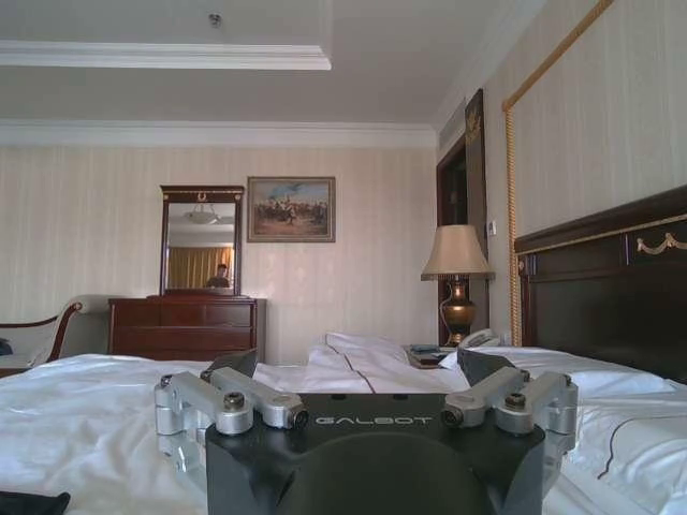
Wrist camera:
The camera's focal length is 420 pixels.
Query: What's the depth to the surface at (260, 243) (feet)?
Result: 12.4 feet
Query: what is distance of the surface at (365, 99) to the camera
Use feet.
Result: 11.2 feet
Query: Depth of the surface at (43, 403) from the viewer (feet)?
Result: 3.4 feet
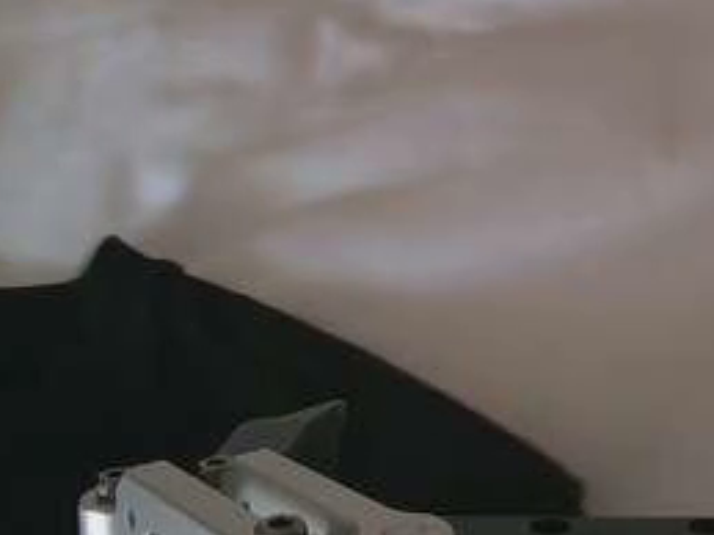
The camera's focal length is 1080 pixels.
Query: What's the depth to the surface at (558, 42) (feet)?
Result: 1.2 feet
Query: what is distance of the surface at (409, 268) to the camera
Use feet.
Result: 1.0 feet
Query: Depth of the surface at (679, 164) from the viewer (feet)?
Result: 1.0 feet
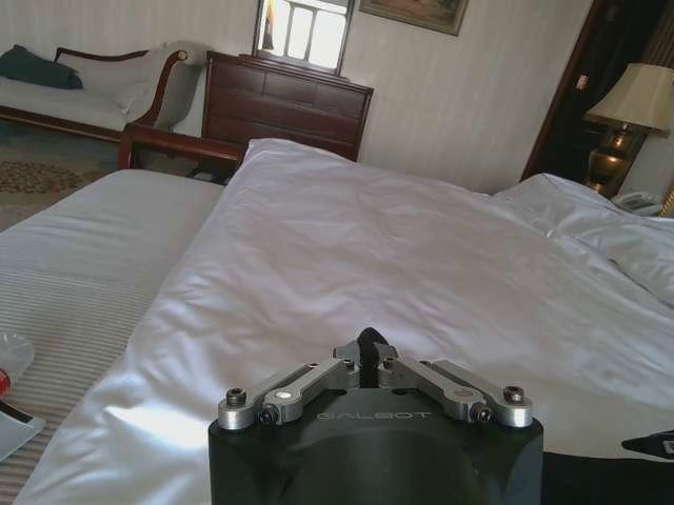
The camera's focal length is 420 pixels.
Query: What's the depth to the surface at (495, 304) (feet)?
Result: 2.4 feet
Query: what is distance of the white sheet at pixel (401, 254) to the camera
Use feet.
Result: 2.8 feet
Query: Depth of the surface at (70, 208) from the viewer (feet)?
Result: 3.7 feet
